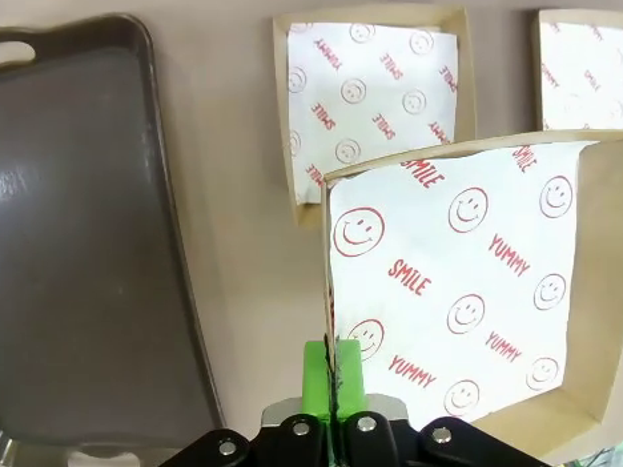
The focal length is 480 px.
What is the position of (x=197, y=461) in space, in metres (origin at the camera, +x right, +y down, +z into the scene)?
(-0.025, 0.048, 0.092)

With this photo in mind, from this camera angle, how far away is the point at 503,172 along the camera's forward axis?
157 millimetres

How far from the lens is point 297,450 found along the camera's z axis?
0.312 ft

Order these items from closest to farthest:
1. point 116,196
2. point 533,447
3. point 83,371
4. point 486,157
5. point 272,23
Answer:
1. point 486,157
2. point 533,447
3. point 272,23
4. point 116,196
5. point 83,371

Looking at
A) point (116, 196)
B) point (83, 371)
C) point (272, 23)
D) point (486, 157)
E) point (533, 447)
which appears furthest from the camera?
point (83, 371)

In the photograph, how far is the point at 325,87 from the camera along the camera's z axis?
0.329m

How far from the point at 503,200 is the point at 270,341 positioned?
26.8 centimetres

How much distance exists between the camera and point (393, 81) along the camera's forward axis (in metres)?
0.329

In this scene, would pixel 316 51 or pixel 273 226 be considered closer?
pixel 316 51

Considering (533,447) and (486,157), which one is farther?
(533,447)

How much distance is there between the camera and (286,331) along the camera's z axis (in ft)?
1.261

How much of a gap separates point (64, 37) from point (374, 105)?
233 millimetres

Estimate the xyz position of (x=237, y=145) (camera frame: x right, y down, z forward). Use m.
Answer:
(-0.054, -0.063, 0.340)

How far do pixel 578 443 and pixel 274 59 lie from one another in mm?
500

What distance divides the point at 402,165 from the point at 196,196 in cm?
23.5

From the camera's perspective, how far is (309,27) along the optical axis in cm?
31.5

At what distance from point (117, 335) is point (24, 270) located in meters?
0.098

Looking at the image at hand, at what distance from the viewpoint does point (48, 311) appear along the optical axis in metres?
0.369

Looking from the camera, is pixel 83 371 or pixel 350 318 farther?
pixel 83 371

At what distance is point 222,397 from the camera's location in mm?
402

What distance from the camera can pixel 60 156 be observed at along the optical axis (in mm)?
333

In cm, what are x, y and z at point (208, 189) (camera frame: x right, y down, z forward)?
(-7.6, -3.2, 34.9)

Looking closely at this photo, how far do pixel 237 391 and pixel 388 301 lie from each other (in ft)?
0.939
